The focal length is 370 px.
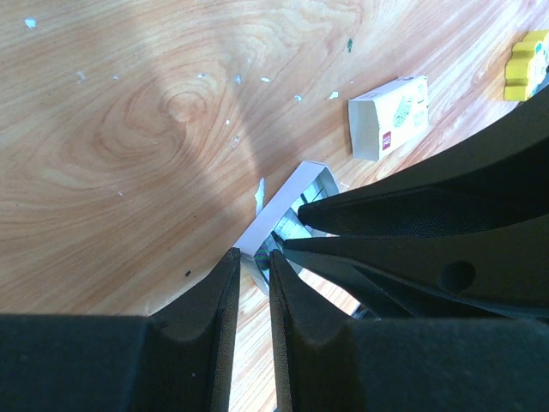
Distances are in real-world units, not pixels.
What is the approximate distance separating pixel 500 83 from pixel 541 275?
35.6 cm

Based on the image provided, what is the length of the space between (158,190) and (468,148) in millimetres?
96

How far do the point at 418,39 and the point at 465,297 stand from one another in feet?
0.63

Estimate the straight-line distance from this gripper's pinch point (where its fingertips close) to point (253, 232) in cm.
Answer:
1.0

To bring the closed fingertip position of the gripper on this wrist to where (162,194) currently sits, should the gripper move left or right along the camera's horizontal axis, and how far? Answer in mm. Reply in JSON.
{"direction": "left", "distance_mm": 29}

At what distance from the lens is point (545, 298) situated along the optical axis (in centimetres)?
6.9

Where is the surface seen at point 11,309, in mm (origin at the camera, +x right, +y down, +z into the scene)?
(-72, 28, 97)

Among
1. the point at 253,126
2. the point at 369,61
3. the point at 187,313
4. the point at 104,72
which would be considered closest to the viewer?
the point at 187,313

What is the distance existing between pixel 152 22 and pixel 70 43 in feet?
0.08

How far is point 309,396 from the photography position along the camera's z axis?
54mm

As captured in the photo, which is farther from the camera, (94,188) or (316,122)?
(316,122)

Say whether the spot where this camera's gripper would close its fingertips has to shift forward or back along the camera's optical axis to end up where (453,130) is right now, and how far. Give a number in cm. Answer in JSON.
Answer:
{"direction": "forward", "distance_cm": 15.0}

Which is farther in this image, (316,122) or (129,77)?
(316,122)

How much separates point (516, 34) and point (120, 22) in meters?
0.39

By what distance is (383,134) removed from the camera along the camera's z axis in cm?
18.7

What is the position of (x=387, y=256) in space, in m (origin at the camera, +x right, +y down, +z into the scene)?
(0.033, 0.015, 0.111)

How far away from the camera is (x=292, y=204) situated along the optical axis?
15.7 cm

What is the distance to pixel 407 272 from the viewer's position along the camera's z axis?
0.335 ft

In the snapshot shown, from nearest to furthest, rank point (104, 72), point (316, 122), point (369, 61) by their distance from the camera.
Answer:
point (104, 72), point (316, 122), point (369, 61)

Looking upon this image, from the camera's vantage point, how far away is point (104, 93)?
0.10 meters

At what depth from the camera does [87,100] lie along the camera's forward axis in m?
0.10

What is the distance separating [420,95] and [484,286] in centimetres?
15.4

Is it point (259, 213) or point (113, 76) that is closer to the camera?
point (113, 76)

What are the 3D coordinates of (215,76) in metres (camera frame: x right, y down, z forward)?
(-0.021, -0.045, 0.129)

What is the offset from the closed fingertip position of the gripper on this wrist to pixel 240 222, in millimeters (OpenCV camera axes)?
(-5, -13, 4)

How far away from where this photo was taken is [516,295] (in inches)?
2.93

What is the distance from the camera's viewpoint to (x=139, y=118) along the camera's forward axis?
4.43 inches
